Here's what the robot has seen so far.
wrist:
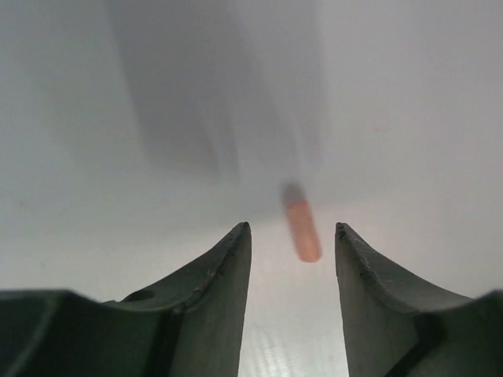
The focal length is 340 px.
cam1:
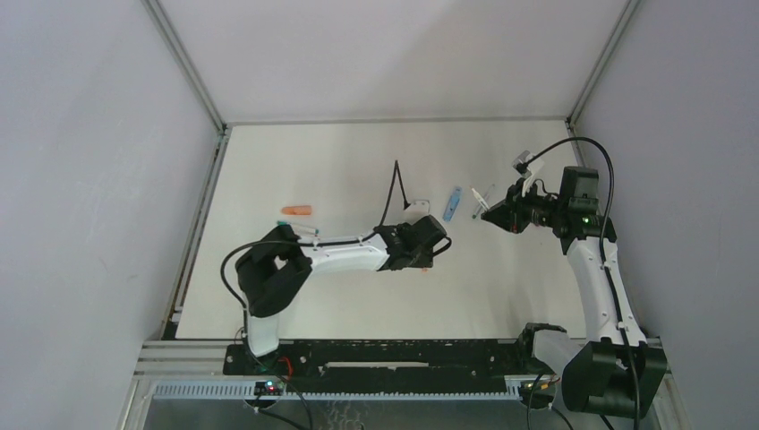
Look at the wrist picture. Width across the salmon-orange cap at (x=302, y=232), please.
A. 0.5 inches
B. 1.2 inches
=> A.
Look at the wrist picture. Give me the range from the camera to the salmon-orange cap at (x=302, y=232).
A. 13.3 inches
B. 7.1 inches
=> B.
